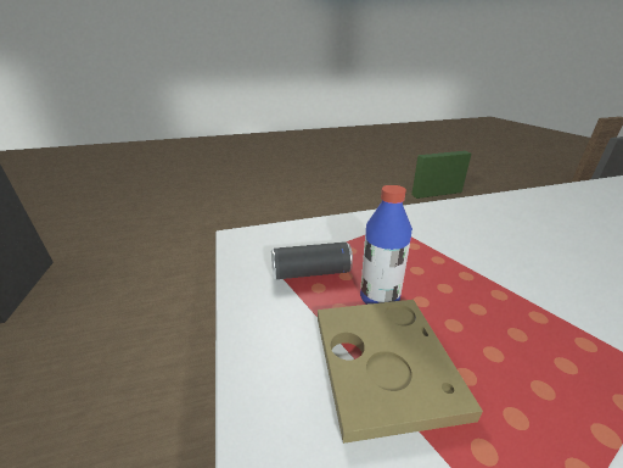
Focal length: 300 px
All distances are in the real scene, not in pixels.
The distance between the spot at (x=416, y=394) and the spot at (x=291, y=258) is 25.7 centimetres.
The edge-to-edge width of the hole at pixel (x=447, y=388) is 1.3 centimetres.
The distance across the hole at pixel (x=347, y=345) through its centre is 4.2 centimetres.
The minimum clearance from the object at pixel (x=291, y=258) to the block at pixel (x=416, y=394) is 8.4 centimetres.
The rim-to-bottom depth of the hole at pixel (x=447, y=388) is 0.6 centimetres.
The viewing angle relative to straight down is 60°.
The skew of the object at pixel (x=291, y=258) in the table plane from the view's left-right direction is 8°.
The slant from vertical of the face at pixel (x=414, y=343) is 90°.
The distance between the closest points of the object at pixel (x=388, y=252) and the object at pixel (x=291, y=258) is 2.9 centimetres.
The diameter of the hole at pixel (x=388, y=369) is 5.0 centimetres.
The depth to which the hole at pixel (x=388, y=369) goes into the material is 0.5 centimetres.
